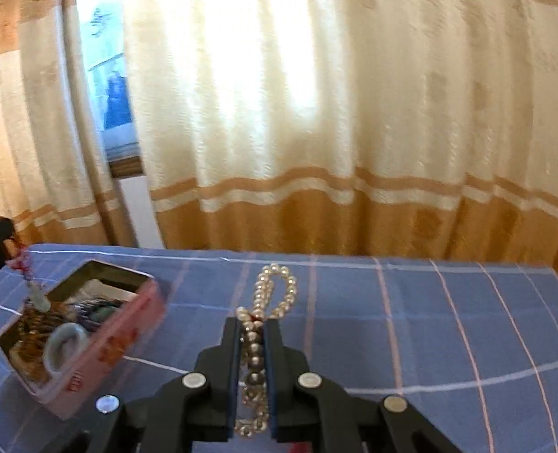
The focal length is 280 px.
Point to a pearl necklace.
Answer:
(274,290)

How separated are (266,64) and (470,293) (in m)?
0.584

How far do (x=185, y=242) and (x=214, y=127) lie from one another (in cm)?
36.4

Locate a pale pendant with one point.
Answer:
(39, 300)

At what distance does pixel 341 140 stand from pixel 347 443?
0.624m

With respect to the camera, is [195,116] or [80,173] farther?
[80,173]

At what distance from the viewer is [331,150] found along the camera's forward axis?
651 mm

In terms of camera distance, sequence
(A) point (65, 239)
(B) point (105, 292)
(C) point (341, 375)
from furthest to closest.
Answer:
1. (A) point (65, 239)
2. (B) point (105, 292)
3. (C) point (341, 375)

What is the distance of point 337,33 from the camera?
19.25 inches

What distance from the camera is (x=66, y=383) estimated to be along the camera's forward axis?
0.172m

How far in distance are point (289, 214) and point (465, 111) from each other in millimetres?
543

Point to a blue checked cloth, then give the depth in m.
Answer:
(461, 332), 0.250 m

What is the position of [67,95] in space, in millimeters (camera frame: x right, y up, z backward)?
(-582, 402, -569)

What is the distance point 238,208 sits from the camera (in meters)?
0.723

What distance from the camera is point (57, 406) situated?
156 millimetres

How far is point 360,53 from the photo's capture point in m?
0.538

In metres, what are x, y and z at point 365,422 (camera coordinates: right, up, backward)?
(0.026, -0.054, -0.062)

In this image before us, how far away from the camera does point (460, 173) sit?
0.578 metres

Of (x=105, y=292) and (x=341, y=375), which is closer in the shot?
(x=341, y=375)

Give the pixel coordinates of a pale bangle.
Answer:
[66, 341]

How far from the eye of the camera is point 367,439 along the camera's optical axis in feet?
0.202
